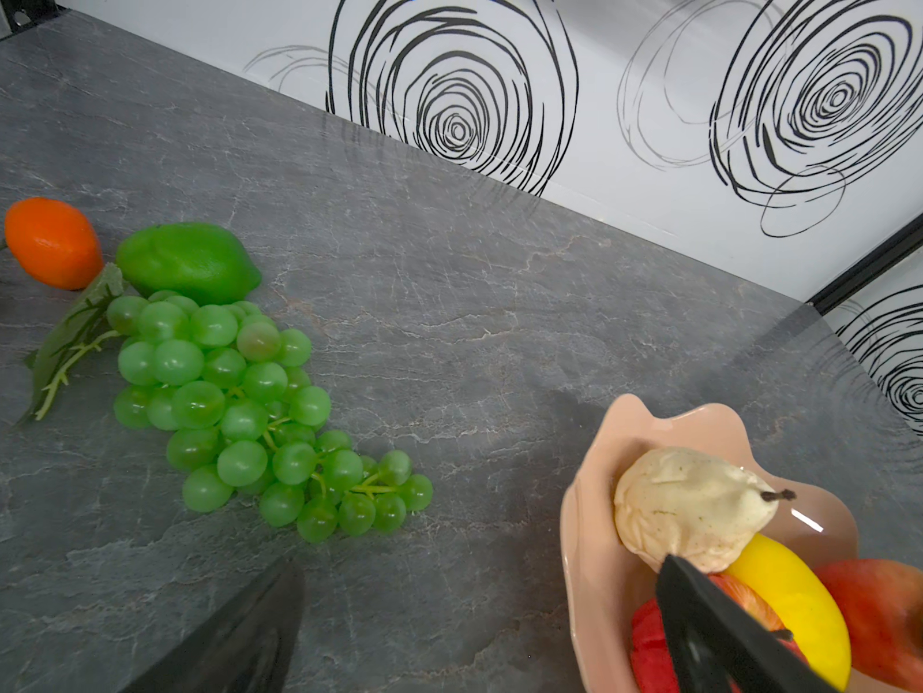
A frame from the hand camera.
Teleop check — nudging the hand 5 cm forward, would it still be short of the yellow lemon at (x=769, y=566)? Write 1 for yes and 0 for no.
1
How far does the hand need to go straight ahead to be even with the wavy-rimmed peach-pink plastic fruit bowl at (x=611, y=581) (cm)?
Approx. 8.5 cm.
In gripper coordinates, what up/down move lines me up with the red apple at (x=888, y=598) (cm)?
It's 12.1 cm down.
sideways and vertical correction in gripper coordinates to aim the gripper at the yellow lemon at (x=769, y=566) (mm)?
Shift 164 mm right and 111 mm down.
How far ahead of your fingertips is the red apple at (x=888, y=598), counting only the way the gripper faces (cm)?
7.0 cm more.
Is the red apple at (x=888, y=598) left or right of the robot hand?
The red apple at (x=888, y=598)? right.
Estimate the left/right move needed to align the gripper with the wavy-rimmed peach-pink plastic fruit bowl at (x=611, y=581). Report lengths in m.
From here, 0.077 m right.
